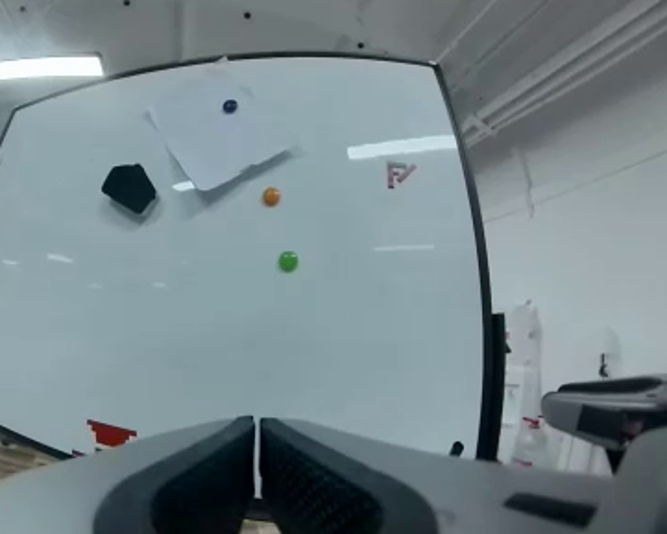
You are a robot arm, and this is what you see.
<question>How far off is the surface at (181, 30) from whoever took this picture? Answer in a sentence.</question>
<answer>In this image, the depth of the surface at (181, 30) is roughly 207.5 centimetres.</answer>
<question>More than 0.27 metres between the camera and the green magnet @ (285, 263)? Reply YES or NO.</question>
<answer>YES.</answer>
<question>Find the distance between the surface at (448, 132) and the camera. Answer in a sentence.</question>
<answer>The surface at (448, 132) appears at a camera distance of 57.7 centimetres.</answer>
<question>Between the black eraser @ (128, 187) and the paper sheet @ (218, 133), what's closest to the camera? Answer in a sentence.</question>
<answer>Comparing the black eraser @ (128, 187) with the paper sheet @ (218, 133), the nearer to the camera is the black eraser.</answer>
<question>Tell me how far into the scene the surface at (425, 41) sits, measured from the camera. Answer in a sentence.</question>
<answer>The surface at (425, 41) sits 253.1 centimetres from the camera.</answer>
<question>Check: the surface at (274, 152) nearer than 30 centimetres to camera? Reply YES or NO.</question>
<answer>NO.</answer>
